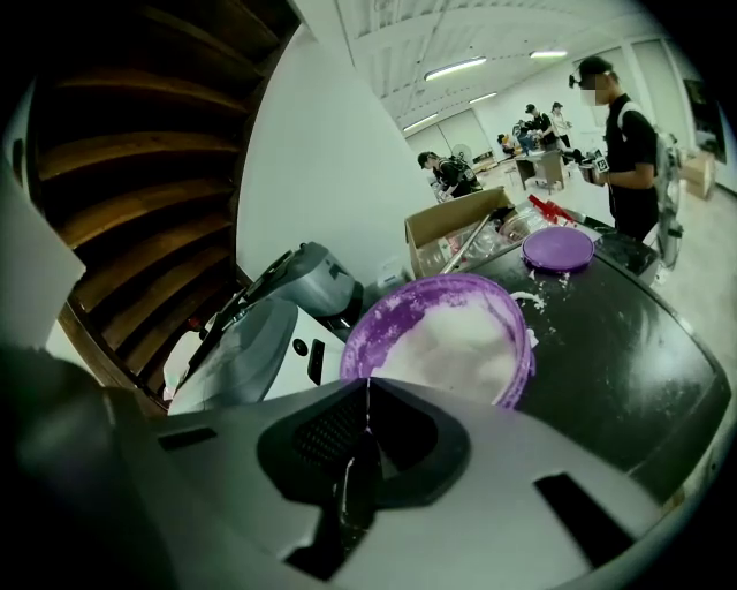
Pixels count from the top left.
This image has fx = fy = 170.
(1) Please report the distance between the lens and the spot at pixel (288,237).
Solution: 1.284 m
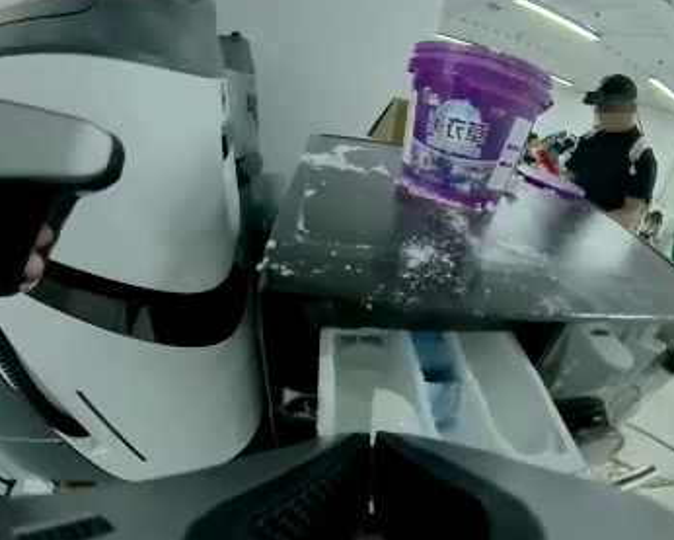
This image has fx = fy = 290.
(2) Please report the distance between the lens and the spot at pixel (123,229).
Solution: 0.294 m
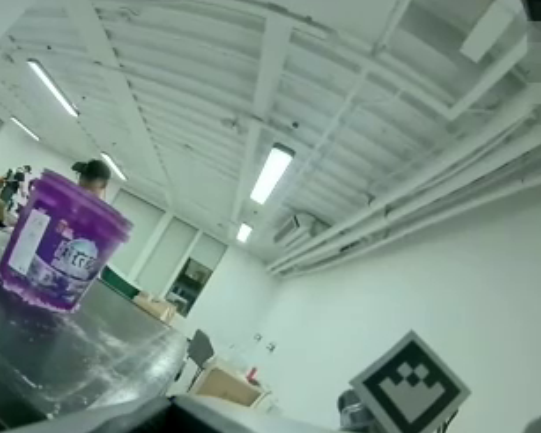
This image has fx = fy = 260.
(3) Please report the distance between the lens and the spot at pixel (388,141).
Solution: 2.114 m
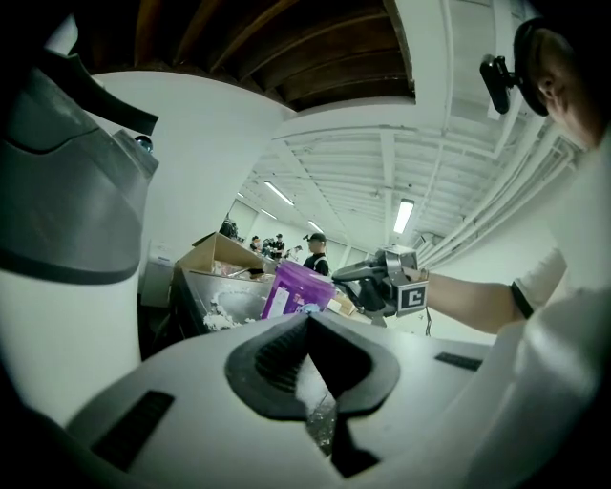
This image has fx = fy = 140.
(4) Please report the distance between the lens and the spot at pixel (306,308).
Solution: 0.293 m
